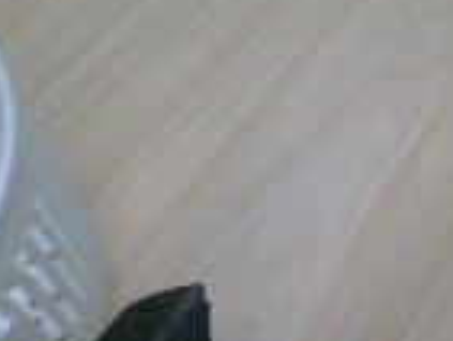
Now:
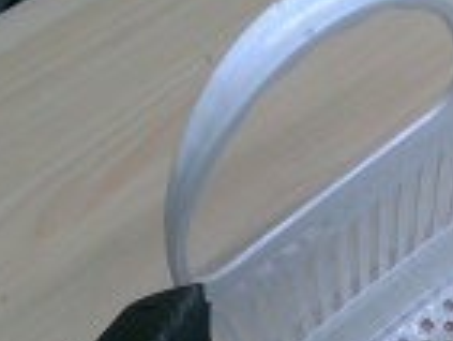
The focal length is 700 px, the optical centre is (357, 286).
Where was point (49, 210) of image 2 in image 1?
out of view
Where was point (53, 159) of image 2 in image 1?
out of view
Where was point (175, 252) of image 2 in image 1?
out of view
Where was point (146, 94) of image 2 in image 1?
out of view
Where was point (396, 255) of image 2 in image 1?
out of view
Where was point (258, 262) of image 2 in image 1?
out of view
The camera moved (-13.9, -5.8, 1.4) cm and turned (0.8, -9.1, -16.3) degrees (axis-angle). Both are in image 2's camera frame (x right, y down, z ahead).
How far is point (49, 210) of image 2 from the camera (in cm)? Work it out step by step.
In image 1: out of view, so can't triangulate
Estimated depth ~ 28.7 cm
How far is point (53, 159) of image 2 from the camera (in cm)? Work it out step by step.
In image 1: out of view, so can't triangulate
Estimated depth ~ 29.7 cm
